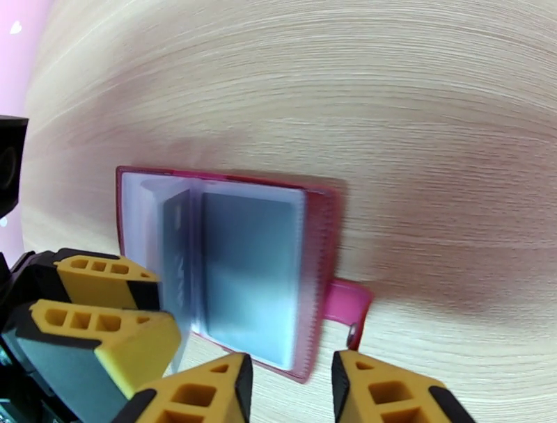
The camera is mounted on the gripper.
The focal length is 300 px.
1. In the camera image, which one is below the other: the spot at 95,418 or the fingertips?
The spot at 95,418 appears below the fingertips in the camera image.
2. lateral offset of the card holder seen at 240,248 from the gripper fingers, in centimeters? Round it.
It comes to 3 centimeters to the left.
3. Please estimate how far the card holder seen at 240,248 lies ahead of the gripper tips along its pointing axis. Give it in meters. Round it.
Estimated 0.07 meters.
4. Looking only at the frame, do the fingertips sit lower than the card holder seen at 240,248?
Yes.
